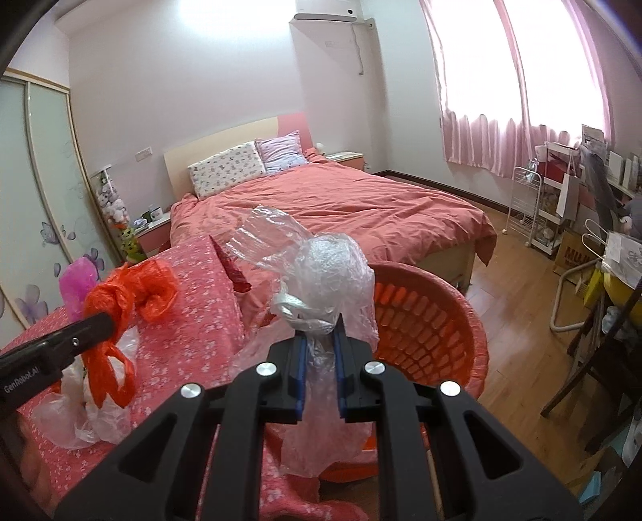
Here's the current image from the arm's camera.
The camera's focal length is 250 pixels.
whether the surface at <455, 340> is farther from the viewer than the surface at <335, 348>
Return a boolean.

true

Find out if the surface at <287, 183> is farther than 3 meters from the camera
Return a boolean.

false

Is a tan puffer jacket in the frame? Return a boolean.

false

